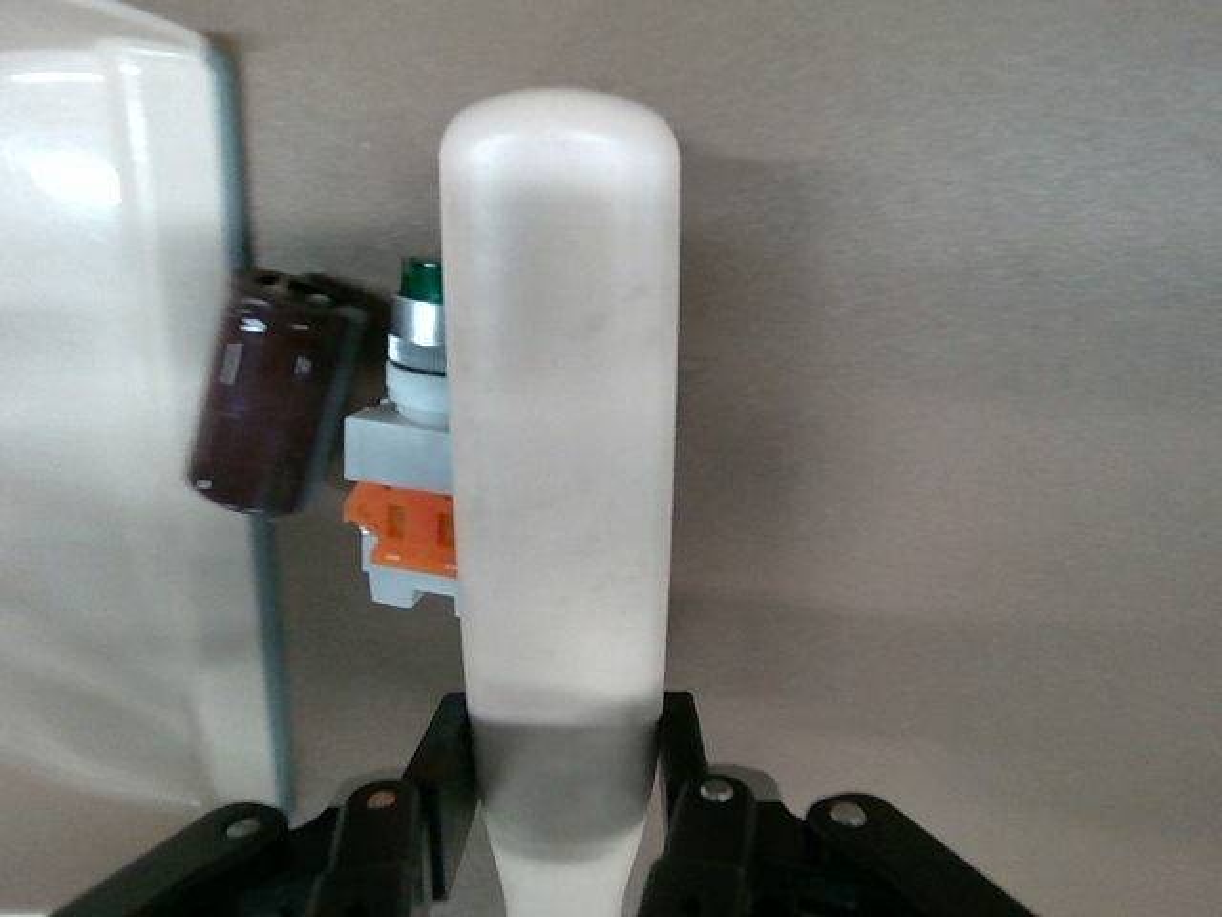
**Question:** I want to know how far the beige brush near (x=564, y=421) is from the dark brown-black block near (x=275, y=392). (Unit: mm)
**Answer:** They're about 72 mm apart.

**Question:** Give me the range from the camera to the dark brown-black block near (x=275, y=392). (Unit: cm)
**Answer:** About 15.4 cm from the camera.

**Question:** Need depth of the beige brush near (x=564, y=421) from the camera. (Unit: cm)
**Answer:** The depth is 12.0 cm.

